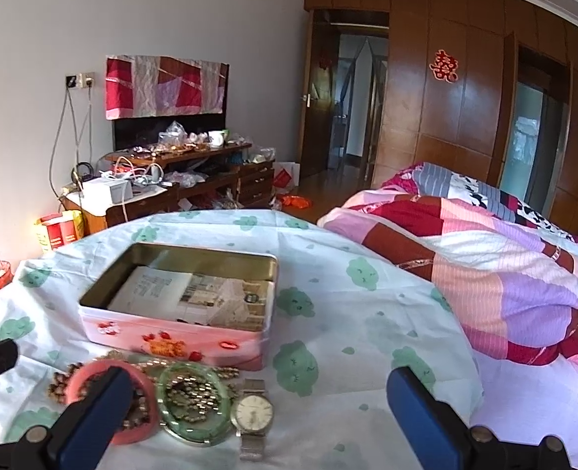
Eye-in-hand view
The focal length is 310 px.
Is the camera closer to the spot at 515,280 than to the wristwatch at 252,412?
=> no
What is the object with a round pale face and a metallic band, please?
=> A wristwatch.
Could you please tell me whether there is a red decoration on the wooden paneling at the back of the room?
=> Yes, there is a red decoration on the wooden paneling.
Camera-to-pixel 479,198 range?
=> around 116.2 centimetres
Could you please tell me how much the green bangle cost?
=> I'm sorry, but the photo doesn't show how much the green bangle cost.
